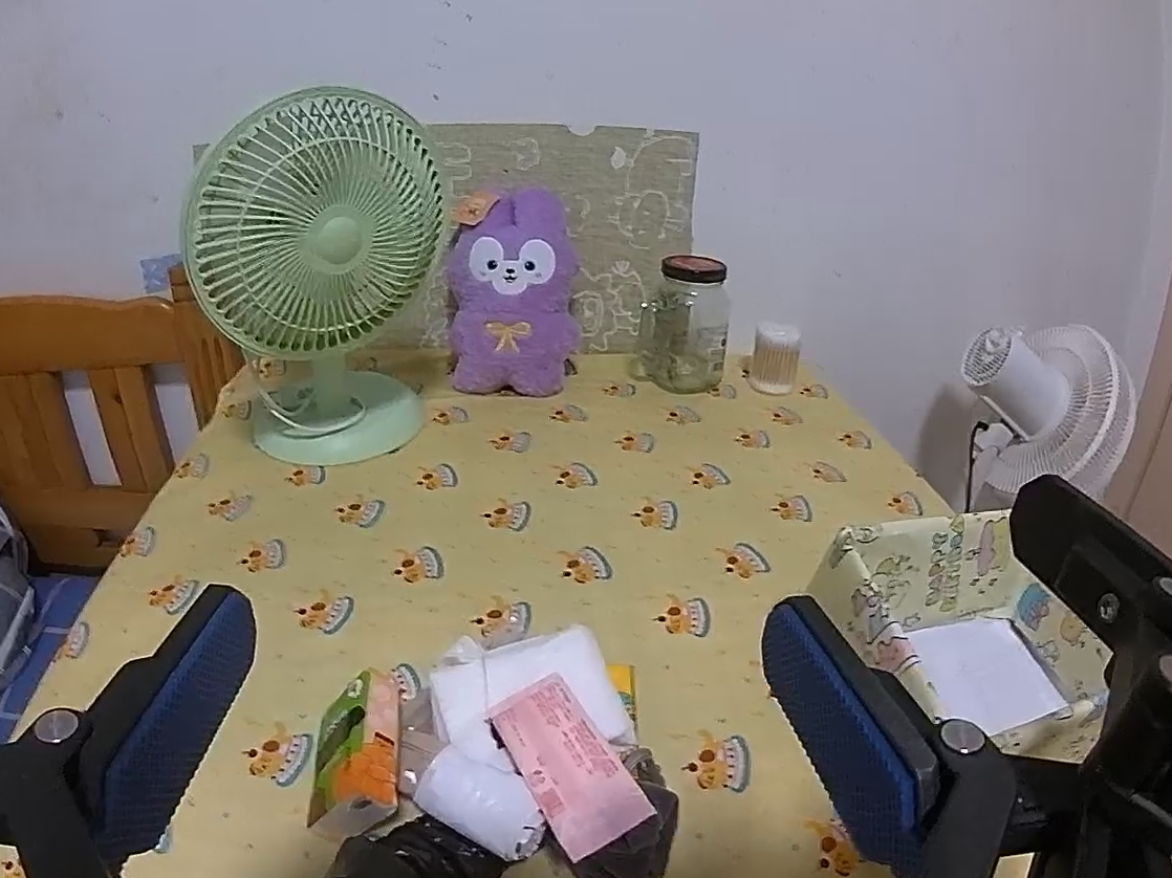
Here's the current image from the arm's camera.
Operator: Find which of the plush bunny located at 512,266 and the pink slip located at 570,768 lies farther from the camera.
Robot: plush bunny
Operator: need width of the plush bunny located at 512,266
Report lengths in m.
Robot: 0.127
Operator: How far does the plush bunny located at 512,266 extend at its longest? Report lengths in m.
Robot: 0.222
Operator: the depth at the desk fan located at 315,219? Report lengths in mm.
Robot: 426
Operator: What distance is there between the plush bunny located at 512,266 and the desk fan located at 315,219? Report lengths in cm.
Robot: 27.0
